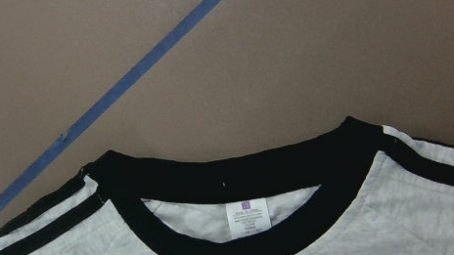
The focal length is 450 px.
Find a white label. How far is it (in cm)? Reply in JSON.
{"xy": [249, 218], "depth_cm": 28.9}
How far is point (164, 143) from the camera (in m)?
0.31
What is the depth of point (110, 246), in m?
0.30
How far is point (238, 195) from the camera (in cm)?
29.4
